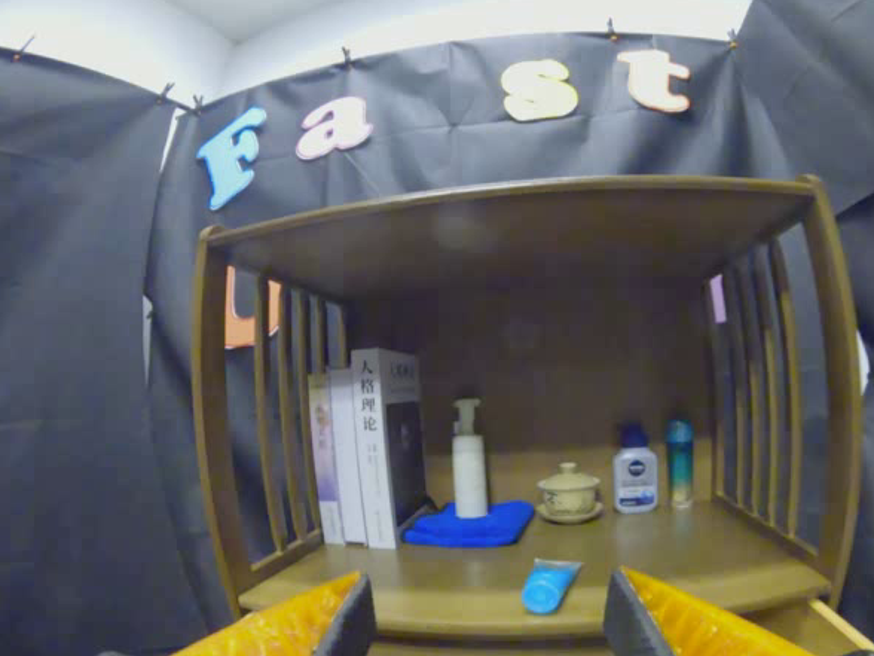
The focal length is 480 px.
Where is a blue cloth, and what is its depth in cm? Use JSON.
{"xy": [443, 530], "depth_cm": 55.0}
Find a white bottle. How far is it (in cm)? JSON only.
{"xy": [635, 467], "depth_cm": 61.8}
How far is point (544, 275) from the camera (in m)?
0.594
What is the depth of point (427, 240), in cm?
43.5
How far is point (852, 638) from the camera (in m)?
0.238
